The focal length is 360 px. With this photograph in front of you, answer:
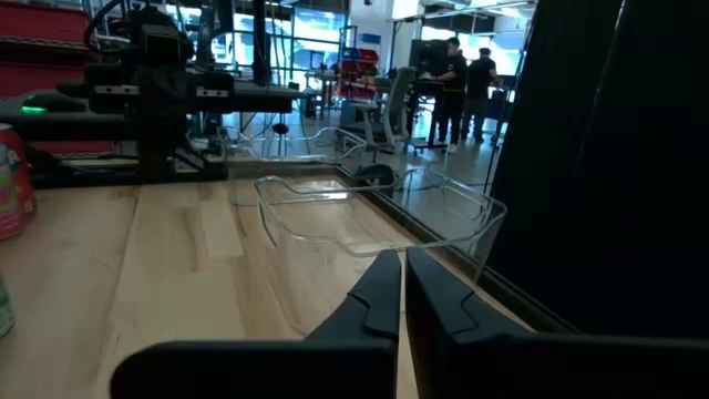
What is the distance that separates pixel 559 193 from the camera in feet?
4.702

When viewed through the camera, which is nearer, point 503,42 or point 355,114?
point 355,114

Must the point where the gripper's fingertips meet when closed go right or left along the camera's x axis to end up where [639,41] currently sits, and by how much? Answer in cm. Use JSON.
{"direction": "right", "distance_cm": 87.0}

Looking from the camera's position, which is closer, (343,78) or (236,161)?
(236,161)

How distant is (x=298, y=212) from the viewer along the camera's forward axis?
0.597 meters

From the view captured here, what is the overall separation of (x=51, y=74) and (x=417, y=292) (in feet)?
9.192

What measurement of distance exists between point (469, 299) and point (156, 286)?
40.0 cm

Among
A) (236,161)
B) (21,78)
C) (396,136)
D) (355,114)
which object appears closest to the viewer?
(236,161)

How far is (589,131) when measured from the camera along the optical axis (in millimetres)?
1300

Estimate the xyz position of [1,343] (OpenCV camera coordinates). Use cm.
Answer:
(-29.6, 11.7, 29.7)

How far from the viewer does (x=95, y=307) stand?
345mm

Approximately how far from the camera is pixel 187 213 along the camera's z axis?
1.848ft

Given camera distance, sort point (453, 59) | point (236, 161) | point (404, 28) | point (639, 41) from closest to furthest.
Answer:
point (236, 161)
point (639, 41)
point (453, 59)
point (404, 28)

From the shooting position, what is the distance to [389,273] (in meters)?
0.086

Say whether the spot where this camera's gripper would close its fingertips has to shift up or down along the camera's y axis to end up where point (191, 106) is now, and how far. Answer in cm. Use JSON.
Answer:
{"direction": "up", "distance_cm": 16.4}

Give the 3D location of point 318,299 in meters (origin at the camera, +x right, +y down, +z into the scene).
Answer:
(-0.042, 0.105, 0.387)

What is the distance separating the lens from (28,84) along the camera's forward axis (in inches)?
80.59

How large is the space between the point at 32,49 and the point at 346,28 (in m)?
3.317

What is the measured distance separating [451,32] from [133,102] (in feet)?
15.697

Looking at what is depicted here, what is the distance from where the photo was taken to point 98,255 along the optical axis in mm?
429

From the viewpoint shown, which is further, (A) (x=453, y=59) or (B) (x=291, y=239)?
(A) (x=453, y=59)

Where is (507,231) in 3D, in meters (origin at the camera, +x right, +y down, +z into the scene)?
(0.718, 0.140, 1.722)

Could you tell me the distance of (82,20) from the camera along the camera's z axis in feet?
6.984

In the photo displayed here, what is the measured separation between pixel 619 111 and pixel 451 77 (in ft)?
10.129

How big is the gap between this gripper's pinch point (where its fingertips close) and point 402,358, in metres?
0.244

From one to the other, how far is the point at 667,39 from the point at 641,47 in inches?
3.04

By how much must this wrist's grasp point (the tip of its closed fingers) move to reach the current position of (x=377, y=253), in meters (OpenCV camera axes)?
(0.016, 0.052, 0.386)
